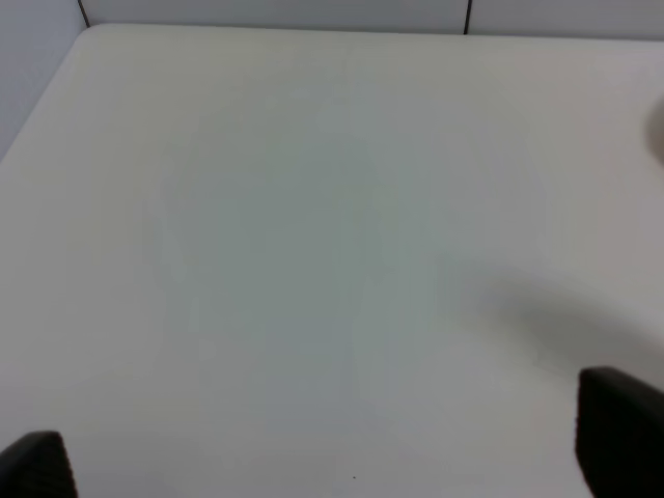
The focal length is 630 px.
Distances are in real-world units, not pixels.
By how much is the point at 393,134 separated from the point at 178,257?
215 millimetres

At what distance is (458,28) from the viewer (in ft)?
2.141

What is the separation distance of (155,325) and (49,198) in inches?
6.35

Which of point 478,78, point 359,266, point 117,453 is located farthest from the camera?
point 478,78

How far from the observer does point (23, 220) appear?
487 millimetres

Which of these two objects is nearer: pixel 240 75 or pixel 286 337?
pixel 286 337

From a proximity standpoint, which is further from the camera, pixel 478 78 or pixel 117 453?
pixel 478 78

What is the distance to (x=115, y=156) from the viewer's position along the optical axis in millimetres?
535

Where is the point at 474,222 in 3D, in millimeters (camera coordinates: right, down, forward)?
(108, -17, 477)

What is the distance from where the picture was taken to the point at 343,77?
605 mm

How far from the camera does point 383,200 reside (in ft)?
1.620

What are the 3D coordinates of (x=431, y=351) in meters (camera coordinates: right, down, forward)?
(0.064, 0.067, 0.403)

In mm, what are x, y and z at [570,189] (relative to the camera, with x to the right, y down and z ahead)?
(188, -44, 499)

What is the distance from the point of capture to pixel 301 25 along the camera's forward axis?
0.663m

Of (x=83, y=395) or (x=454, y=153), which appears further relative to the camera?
(x=454, y=153)

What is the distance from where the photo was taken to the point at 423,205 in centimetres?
48.9

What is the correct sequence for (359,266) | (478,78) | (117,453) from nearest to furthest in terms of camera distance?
(117,453)
(359,266)
(478,78)

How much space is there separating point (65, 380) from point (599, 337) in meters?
0.337

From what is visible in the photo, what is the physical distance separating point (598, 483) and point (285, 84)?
0.535 metres

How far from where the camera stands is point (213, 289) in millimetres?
439

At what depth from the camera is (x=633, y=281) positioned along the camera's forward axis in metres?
0.438

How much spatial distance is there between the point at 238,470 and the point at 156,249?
0.595 feet

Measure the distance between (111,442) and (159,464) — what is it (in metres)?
0.033
